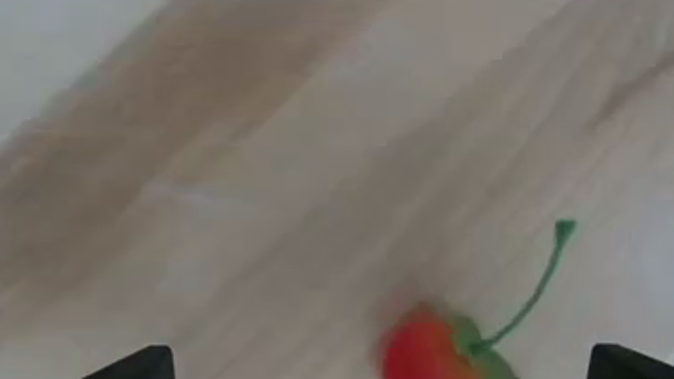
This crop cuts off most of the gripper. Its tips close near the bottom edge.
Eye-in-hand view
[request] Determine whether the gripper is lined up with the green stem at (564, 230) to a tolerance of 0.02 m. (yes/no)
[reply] No
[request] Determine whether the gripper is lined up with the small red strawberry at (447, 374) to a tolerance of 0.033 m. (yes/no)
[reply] Yes
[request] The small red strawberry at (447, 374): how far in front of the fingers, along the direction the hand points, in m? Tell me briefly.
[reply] 0.013 m along the approach axis.
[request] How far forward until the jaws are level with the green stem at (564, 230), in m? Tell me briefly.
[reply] About 0.033 m, forward only.
